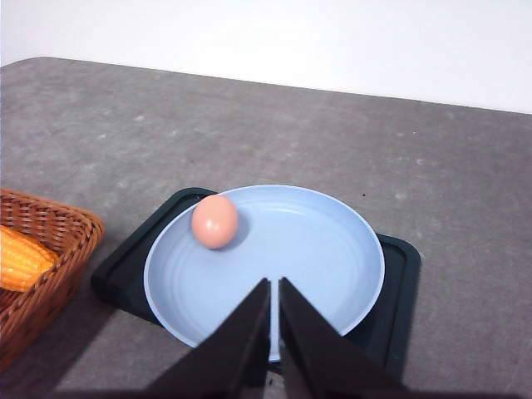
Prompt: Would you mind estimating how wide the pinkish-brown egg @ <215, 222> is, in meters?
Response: about 0.043 m

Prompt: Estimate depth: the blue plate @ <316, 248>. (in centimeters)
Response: about 35.0 cm

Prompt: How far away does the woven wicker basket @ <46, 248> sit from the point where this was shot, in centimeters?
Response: about 31.2 cm

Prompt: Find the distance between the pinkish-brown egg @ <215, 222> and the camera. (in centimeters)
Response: about 33.7 cm

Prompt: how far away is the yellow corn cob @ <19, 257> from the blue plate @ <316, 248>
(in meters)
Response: about 0.244 m

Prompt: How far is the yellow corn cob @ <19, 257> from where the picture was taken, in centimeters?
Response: about 29.3 cm

